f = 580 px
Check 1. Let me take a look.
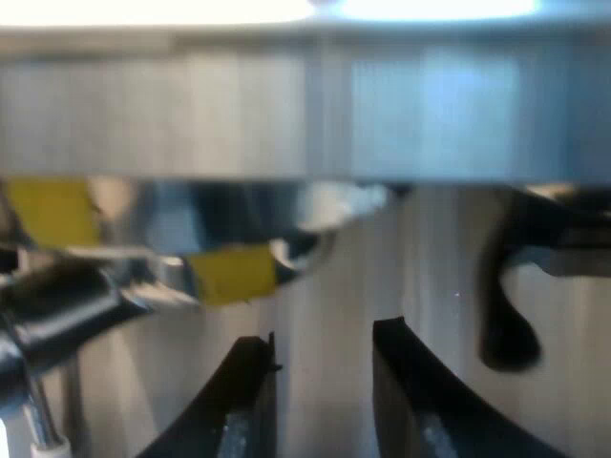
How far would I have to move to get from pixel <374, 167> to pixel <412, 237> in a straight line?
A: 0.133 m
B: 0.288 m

A

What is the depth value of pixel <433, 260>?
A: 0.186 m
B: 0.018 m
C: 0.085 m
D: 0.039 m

A

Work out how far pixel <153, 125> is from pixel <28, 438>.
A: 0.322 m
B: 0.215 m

B

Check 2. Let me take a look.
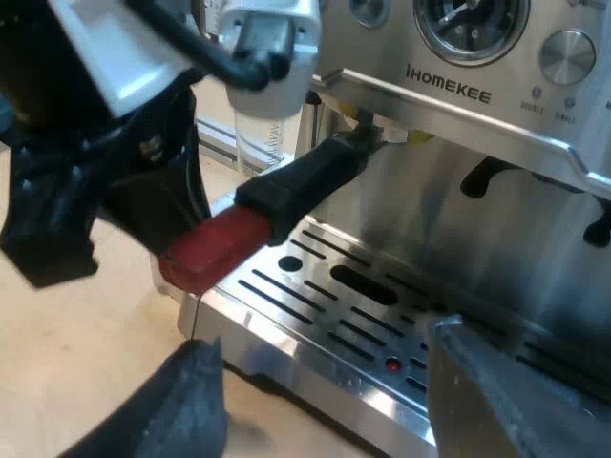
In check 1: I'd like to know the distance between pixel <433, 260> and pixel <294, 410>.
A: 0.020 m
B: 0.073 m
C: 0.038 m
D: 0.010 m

B

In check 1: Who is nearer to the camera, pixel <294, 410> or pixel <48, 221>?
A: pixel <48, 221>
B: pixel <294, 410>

A

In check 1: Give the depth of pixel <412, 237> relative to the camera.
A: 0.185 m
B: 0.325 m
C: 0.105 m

A

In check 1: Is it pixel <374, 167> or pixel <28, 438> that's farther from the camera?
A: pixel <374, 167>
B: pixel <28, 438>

B

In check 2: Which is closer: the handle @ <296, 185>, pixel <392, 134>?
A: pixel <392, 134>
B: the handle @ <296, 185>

B

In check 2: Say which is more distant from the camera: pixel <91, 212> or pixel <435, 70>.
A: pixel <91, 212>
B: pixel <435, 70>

B

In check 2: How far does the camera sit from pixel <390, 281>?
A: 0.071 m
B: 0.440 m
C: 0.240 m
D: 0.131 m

B

